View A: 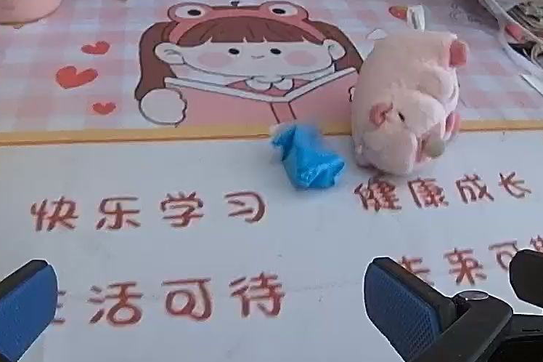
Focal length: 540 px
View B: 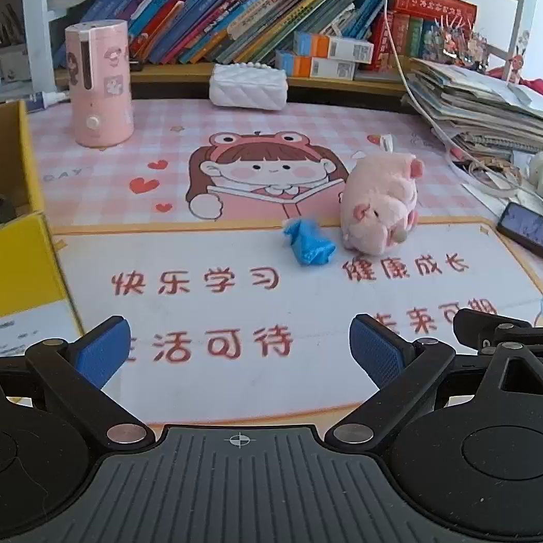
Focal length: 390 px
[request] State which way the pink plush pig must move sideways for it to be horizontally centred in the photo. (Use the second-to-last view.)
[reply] left
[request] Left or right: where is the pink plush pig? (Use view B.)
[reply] right
